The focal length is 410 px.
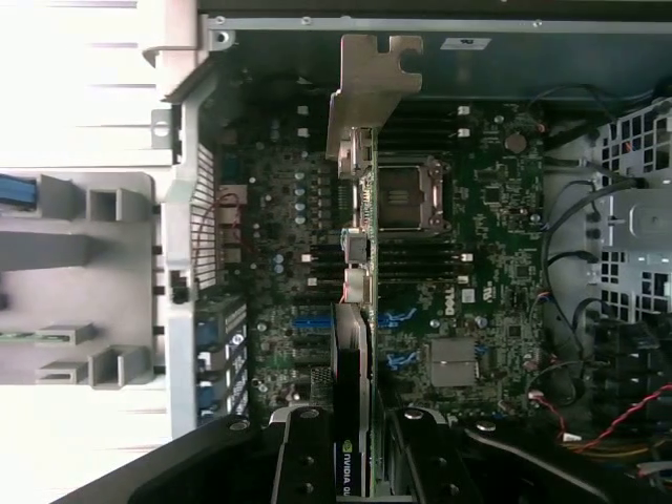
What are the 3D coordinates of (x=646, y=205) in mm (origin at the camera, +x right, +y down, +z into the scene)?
(244, -40, 320)

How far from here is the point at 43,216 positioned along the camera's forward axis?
0.36m

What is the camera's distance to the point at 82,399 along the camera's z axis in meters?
0.41

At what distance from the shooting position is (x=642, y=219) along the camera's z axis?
0.32m

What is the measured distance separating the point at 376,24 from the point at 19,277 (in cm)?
39.9

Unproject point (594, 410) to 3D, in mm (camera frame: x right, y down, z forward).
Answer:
(227, 134, 358)

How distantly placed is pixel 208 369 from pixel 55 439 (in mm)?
253

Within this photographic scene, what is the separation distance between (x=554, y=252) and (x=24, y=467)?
57.1 cm

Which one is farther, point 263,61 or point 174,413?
point 263,61

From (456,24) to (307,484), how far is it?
257 mm

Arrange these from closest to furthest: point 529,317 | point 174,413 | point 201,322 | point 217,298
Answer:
point 174,413 → point 201,322 → point 217,298 → point 529,317

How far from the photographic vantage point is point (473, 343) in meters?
0.39

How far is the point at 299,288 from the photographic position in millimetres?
392

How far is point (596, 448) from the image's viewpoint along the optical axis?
1.069 ft

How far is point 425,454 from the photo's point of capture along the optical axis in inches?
3.35

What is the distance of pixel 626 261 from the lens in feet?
1.23

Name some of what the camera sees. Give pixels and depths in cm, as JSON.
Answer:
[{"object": "bracket", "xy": [370, 84], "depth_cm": 11.6}]

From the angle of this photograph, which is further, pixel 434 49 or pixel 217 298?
pixel 217 298
